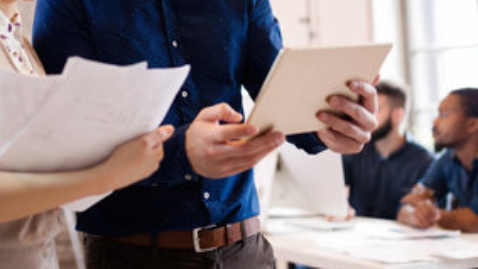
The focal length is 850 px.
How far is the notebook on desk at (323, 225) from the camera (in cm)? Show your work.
Opposite edges: (287, 222), (352, 226)
Physical span ≈ 27.0 cm
Span in pixels = √((352 − 287)² + (226 − 222)²) = 65 px
Distance = focal length × physical span ÷ span in pixels = 850 × 27.0 ÷ 65 = 353.1 cm
